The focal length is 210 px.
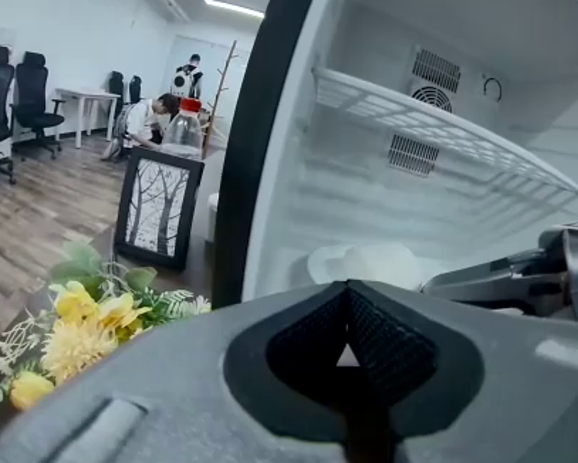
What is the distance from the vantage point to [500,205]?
0.25m

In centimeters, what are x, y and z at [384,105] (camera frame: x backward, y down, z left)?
(-12.9, -9.2, -6.8)

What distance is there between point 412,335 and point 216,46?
4.80m

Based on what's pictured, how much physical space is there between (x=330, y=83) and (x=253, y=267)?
127 mm

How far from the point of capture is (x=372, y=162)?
11.62 inches

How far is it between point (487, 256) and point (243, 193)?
40.1 centimetres

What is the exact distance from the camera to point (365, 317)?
0.310 feet

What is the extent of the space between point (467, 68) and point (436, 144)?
149 millimetres

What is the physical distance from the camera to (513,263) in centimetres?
10.7

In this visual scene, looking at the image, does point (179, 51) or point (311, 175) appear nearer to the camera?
point (311, 175)

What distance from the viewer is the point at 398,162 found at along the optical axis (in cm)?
29.1

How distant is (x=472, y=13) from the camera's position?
10.7 centimetres

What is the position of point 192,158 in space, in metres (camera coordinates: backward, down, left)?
(-0.300, -0.098, 0.143)

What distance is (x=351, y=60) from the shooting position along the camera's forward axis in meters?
0.23

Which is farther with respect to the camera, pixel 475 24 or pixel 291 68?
pixel 475 24

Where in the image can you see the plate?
(367, 263)

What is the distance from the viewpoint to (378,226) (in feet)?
1.11

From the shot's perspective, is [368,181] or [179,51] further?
[179,51]
